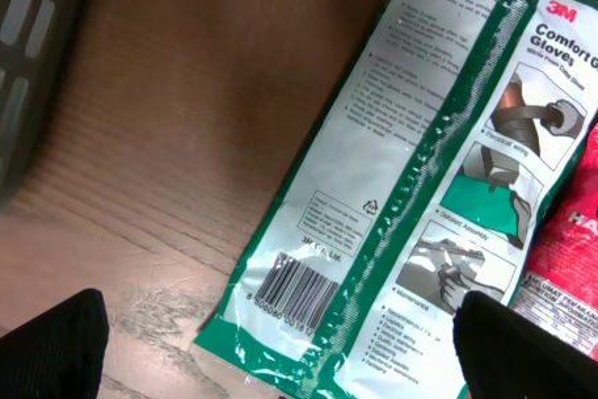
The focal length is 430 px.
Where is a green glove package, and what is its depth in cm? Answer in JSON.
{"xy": [518, 19], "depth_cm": 22.2}
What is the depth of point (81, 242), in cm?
23.1
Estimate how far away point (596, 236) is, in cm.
21.4
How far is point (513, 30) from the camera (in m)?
0.222
